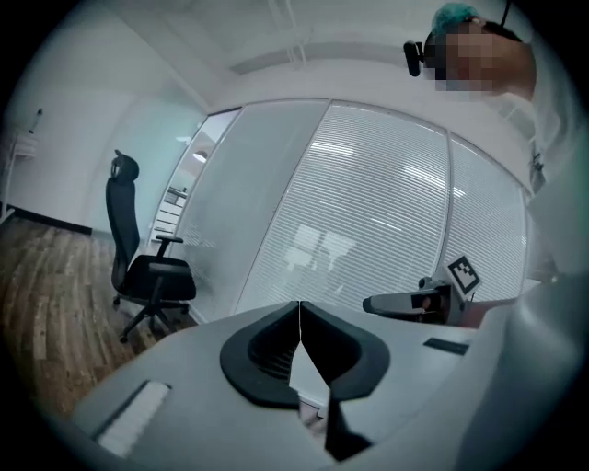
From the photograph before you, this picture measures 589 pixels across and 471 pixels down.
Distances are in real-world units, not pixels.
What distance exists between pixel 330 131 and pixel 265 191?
2.363 feet

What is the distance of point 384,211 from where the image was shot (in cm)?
75.2

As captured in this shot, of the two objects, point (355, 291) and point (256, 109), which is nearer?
point (355, 291)

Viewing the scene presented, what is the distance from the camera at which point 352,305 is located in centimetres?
71.2

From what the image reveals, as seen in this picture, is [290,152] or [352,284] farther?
[290,152]

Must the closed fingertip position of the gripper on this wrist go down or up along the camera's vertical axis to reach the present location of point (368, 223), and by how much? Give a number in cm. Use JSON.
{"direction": "up", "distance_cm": 12.9}

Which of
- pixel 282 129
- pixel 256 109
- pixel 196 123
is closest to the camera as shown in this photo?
pixel 282 129

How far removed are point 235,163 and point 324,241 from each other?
42.89 inches

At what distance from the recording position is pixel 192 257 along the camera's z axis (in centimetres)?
113.8

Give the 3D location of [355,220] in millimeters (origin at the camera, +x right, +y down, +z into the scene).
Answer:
(355, -93, 793)

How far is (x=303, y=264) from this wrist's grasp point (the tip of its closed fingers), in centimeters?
74.0

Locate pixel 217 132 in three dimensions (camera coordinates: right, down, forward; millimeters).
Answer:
(-1219, -1597, 1691)

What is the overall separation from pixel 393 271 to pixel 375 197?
0.46m

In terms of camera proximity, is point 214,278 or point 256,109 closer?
point 214,278

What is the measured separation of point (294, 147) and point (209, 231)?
1012mm

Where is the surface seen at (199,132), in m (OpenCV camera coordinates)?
(-1.577, -1.675, 1.673)

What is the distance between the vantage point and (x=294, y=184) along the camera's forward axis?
0.94 metres

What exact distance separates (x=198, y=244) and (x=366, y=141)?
5.433 ft

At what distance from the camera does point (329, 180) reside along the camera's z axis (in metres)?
0.88

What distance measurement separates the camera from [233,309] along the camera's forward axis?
92.8 cm

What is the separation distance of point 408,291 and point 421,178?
0.73 meters

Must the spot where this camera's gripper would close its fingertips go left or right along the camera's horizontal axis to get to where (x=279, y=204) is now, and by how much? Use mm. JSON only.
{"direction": "left", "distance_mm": 128}

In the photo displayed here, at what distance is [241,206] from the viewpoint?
104.8 cm

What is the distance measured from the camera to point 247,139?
1181 mm

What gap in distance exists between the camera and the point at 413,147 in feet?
2.43

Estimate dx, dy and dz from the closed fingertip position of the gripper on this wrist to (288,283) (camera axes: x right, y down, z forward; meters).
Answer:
(-0.057, 0.249, 0.734)

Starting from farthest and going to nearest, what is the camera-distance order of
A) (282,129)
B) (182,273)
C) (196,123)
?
(196,123)
(282,129)
(182,273)
